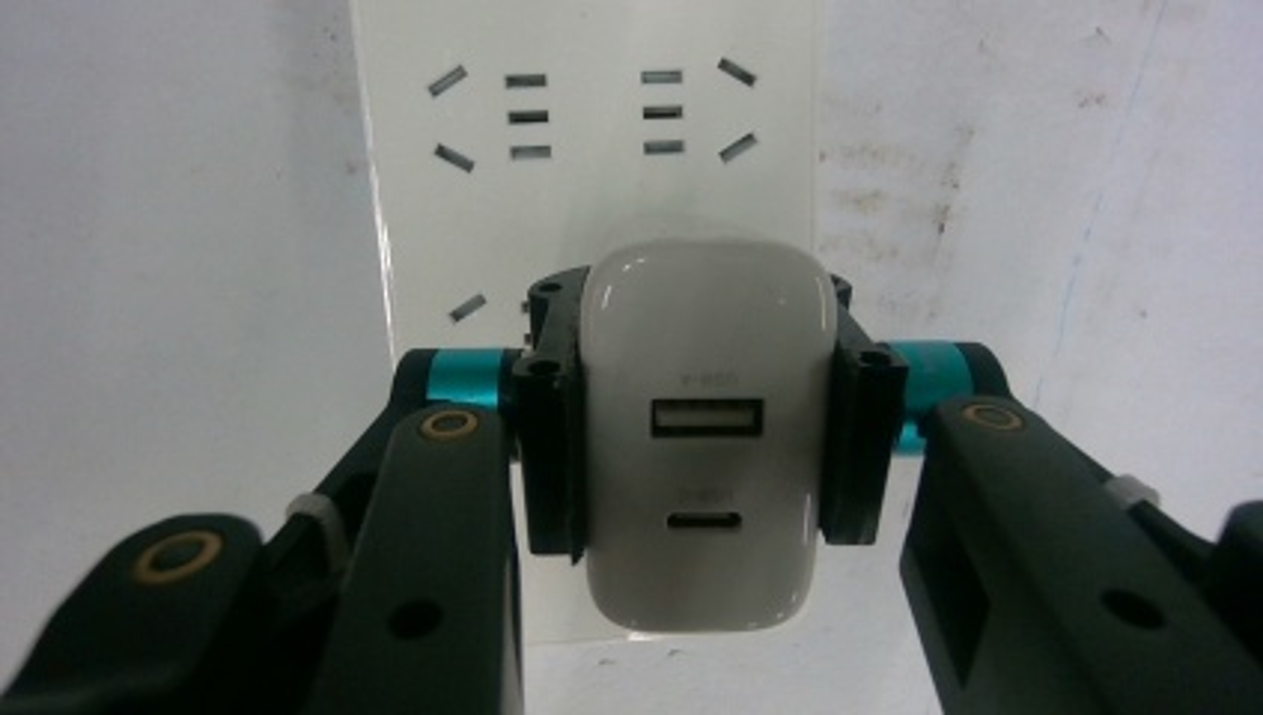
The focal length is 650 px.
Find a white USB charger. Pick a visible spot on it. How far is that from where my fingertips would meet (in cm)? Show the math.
Where the fingertips would meet: pixel (681, 394), depth: about 11.2 cm
White USB charger: pixel (704, 448), depth: about 8.5 cm
Ahead = object depth - fingertip depth = 8.5 - 11.2 = -2.7 cm
Right of the fingertips: about 0.1 cm
Down from the fingertips: about 0.6 cm
Distance = sqrt(ahead^2 + right^2 + down^2) = sqrt((-2.7)^2 + 0.1^2 + 0.6^2) = 2.8 cm
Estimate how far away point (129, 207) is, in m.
0.147
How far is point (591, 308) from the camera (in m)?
0.086
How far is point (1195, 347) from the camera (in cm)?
17.1
